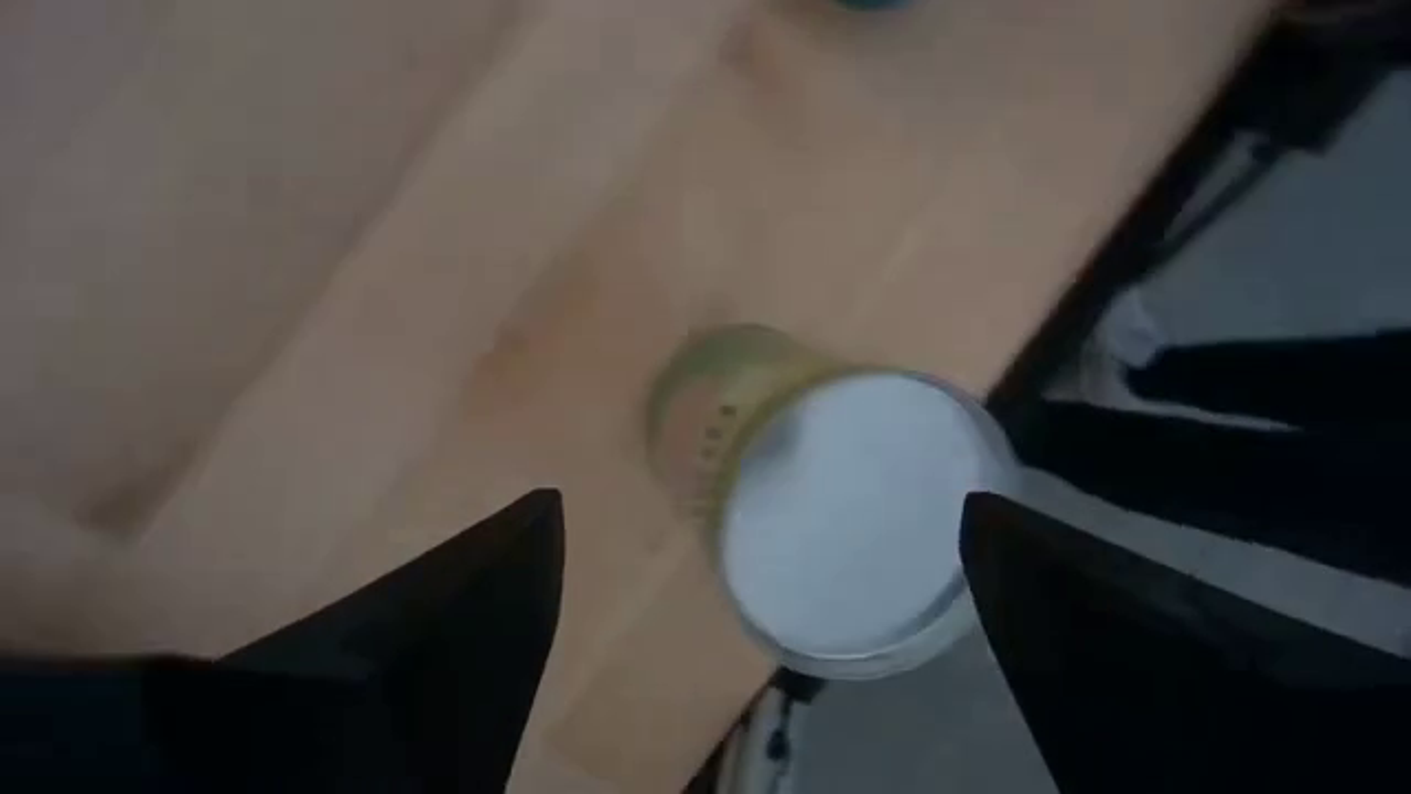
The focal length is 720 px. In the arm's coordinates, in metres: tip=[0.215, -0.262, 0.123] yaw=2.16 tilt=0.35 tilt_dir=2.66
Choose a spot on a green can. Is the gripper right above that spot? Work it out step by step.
Green can: at (827, 519)
Spot straight below the gripper: (622, 393)
Gap right in the picture ~ 0.026 m
Gap up in the picture ~ -0.014 m
Picture right, in the arm's axes = (cos(yaw), sin(yaw)) = (cos(2.16), sin(2.16)) = (-0.556, 0.831)
Picture up, in the arm's axes = (-sin(yaw), cos(yaw)) = (-0.831, -0.556)
Move = gap right * picture right + gap up * picture up = 0.026 * (-0.556, 0.831) + (-0.014) * (-0.831, -0.556) = (-0.003, 0.029) m
Target = tip + move = (0.215, -0.262) + (-0.003, 0.029) = (0.212, -0.233) m
Distance to move = sqrt((-0.003)**2 + 0.029**2) = 0.029 m
Lined up (within 0.02 m)? 0.029 >= 0.02, so no
